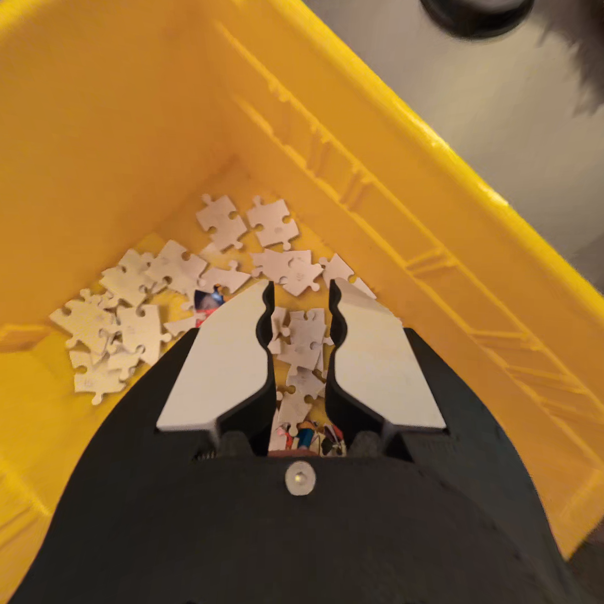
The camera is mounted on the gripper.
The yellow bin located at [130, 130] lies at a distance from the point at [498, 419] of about 10.4 in.
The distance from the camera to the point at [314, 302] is 6.7 in.
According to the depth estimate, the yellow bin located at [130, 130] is 4.5 in from the camera.
